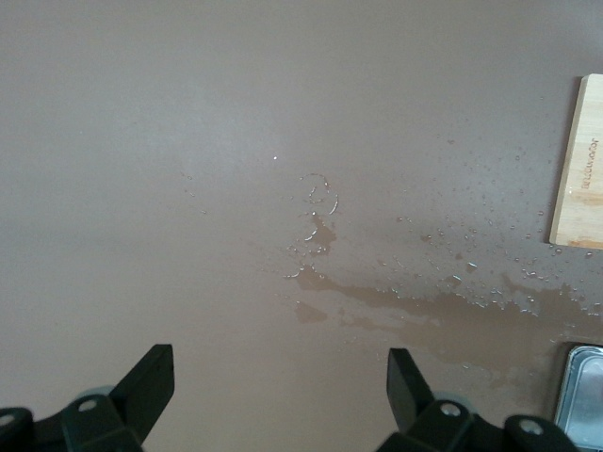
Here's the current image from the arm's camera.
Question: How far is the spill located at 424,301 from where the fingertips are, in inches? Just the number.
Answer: 17.6

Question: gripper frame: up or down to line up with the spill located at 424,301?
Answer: down

